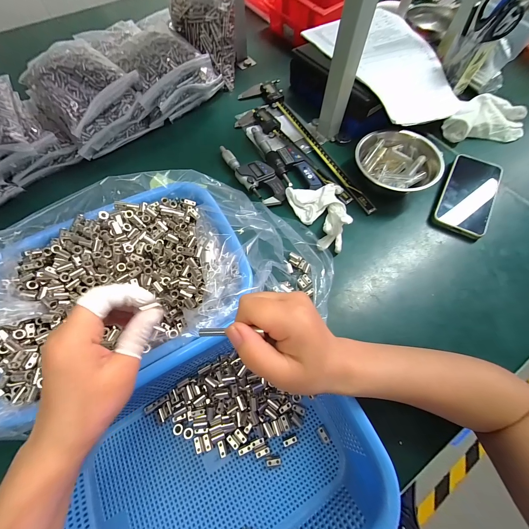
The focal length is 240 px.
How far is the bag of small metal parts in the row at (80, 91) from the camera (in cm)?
42.4
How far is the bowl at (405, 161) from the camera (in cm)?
38.8
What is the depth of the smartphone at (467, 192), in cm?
37.6
